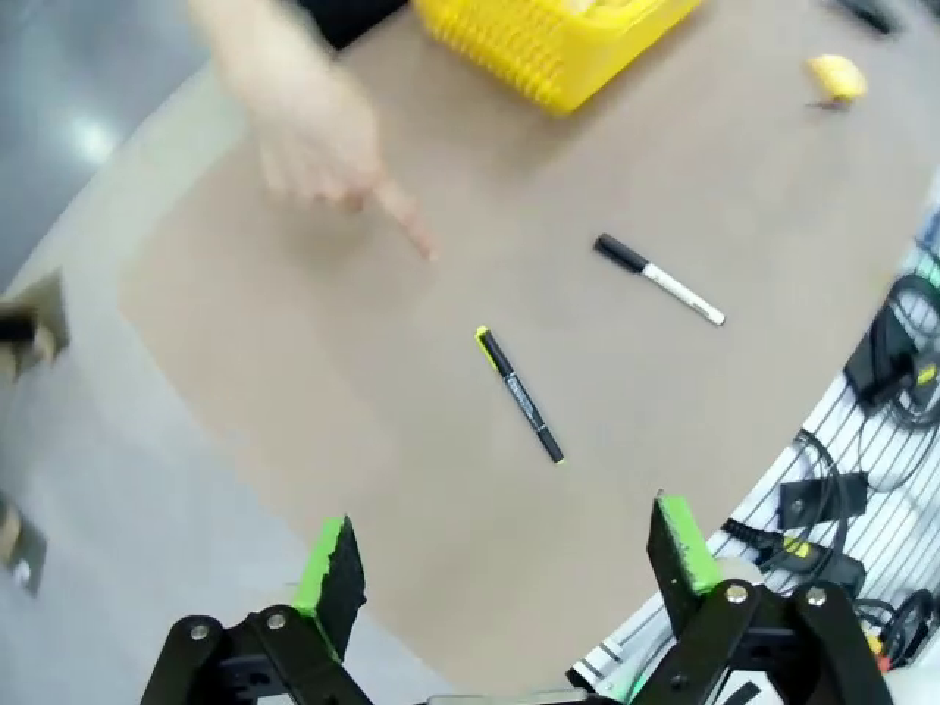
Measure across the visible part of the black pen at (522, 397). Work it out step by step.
Physical span ~ 13.4 cm
Edge pixels: (479, 329), (563, 462)
Apparent span = sqrt((563 - 479)**2 + (462 - 329)**2) = 157 px
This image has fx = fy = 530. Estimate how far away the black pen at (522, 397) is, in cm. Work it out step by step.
Depth = focal length * physical span / apparent span = 530 * 13.4 / 157 = 45.2 cm
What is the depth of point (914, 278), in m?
0.588
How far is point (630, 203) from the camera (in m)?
0.463
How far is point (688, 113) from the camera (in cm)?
47.3
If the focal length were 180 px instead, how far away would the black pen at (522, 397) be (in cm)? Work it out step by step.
Depth = focal length * physical span / apparent span = 180 * 13.4 / 157 = 15.4 cm
